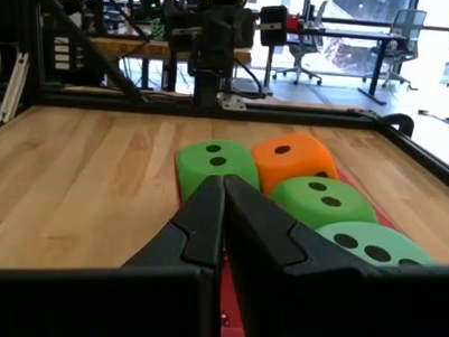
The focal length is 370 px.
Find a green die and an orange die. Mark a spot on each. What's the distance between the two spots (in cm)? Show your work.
Green die: at (323, 202), depth ~ 28.1 cm
Orange die: at (290, 157), depth ~ 34.9 cm
Offset in the image plane ~ 3.1 cm
Depth offset = 34.9 - 28.1 = 6.8 cm
Total distance = sqrt(offset in the image plane**2 + depth offset**2) = sqrt(3.1**2 + 6.8**2) = 7.5 cm
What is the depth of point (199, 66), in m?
0.717
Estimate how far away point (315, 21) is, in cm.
455.2
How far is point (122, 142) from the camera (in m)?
0.609
